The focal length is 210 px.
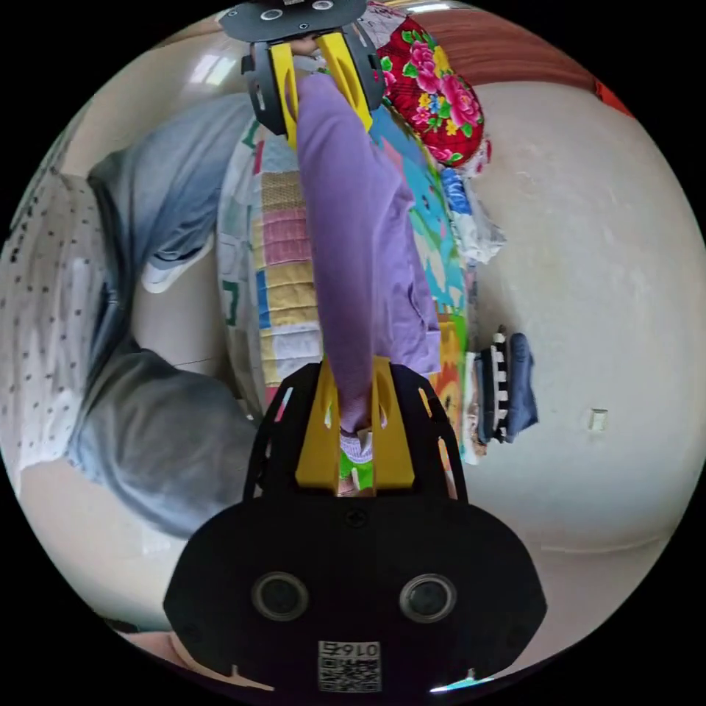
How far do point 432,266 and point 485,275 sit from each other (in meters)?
0.819

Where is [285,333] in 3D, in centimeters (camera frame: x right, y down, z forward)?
(-10.2, -4.2, 29.8)

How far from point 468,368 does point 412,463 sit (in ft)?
3.164

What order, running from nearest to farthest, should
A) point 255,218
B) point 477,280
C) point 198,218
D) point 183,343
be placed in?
1. point 255,218
2. point 198,218
3. point 183,343
4. point 477,280

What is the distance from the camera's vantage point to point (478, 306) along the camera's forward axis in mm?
1182

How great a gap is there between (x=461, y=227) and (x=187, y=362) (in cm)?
135.0

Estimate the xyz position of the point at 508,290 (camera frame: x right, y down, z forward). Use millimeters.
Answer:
(947, -434, 1026)

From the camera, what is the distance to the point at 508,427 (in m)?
0.735

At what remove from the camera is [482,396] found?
0.849m

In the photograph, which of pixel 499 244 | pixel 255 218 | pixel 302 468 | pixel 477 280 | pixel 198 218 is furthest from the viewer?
pixel 477 280

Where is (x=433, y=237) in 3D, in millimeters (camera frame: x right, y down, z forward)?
(276, -434, 619)

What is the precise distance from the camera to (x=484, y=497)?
132.0 centimetres

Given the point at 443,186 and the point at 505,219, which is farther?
the point at 505,219

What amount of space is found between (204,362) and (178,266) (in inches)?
15.89

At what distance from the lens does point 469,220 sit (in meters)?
0.745

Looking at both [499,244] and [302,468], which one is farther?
[499,244]

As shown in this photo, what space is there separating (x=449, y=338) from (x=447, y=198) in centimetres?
70.6

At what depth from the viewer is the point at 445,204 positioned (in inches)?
30.29

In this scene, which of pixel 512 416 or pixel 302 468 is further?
pixel 512 416

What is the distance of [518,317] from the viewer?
101.6cm

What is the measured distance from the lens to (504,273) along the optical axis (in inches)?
39.96

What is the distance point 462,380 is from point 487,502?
1.353 metres

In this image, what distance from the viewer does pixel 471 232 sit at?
759mm
